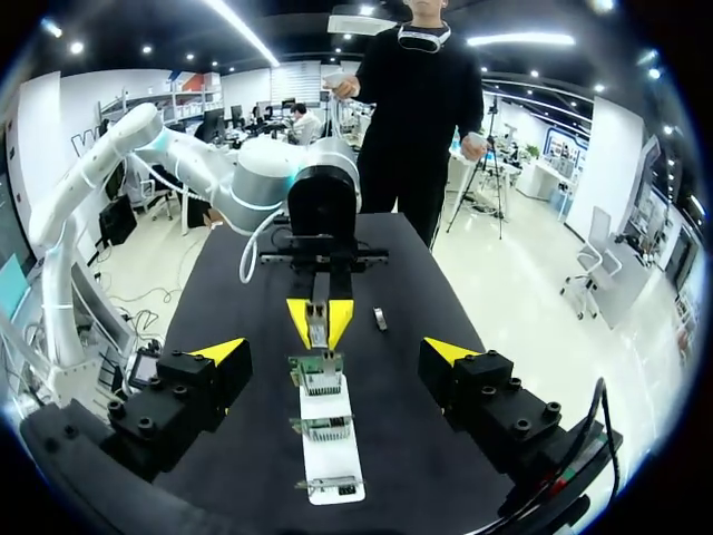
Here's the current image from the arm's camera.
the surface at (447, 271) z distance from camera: 177.3 centimeters
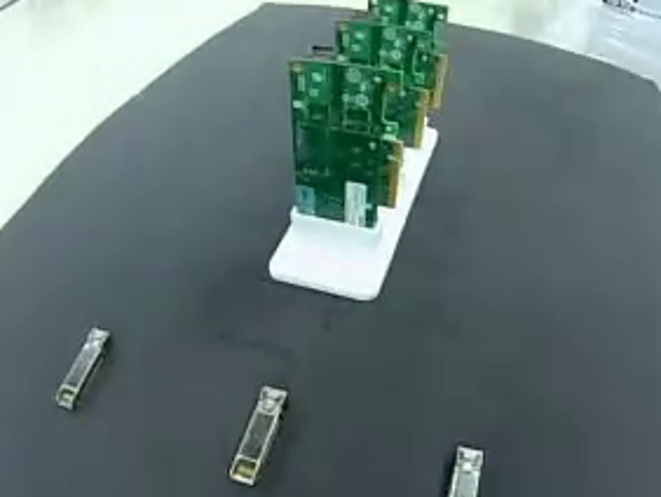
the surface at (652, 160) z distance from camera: 48.8 centimeters
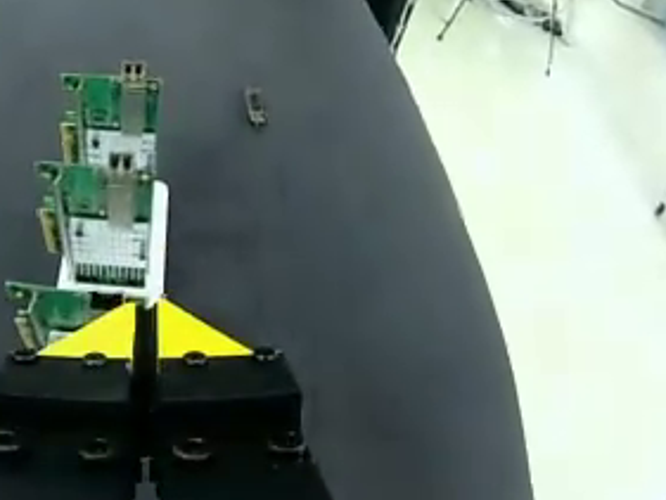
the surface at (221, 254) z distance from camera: 39.8 centimeters
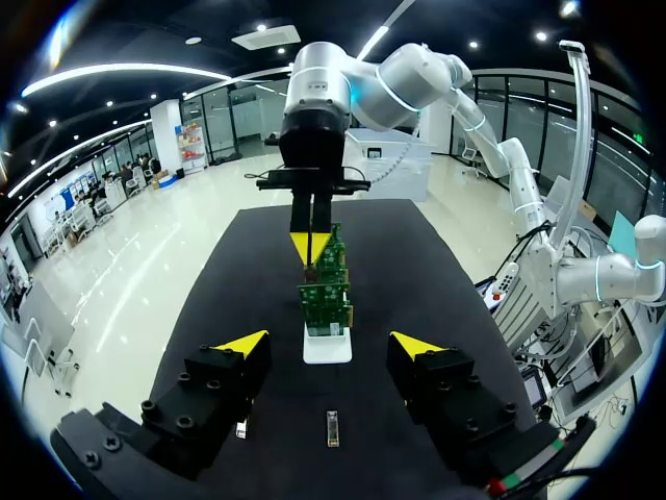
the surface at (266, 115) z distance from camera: 454.5 centimeters
